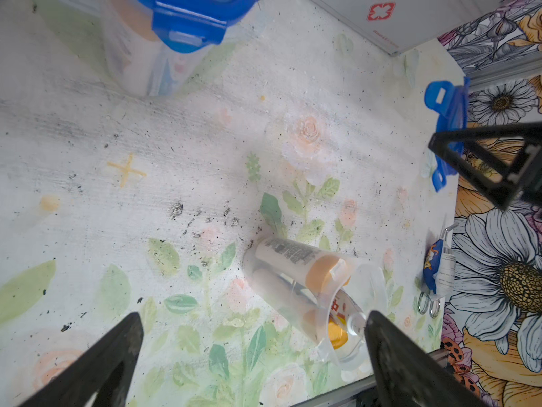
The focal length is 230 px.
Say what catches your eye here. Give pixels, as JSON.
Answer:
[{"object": "blue clip-tab lid", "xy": [449, 116]}]

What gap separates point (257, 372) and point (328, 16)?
492 mm

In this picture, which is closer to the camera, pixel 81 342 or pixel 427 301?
pixel 81 342

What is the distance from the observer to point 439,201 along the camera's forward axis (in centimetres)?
61.1

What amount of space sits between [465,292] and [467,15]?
25.16 inches

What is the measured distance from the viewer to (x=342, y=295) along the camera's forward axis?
197 mm

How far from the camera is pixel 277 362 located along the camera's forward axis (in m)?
0.326

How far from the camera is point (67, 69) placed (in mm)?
177

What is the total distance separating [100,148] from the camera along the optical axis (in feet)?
0.635

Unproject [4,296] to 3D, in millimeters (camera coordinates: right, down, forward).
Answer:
(-205, 67, 164)

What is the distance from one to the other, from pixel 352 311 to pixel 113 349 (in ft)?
0.529

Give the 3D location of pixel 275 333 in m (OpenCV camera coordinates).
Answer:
(0.005, 0.168, 0.320)

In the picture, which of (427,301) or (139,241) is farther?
(427,301)

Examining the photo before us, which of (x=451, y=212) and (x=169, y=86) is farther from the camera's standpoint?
(x=451, y=212)

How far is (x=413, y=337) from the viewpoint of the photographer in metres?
0.560

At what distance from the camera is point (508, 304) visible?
2.003ft

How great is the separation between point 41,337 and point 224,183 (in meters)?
0.202

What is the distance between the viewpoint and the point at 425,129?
54.9cm
